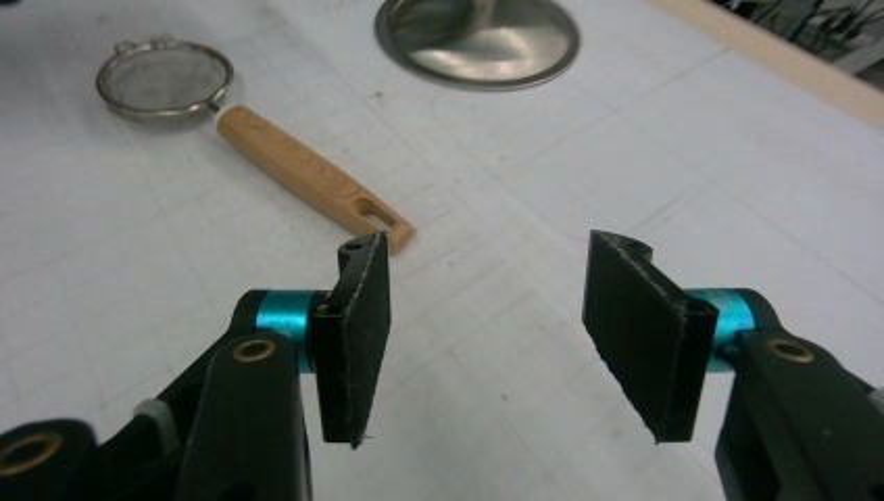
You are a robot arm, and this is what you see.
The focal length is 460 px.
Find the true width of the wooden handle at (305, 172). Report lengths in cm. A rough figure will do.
2
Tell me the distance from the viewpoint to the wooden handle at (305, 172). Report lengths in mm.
219
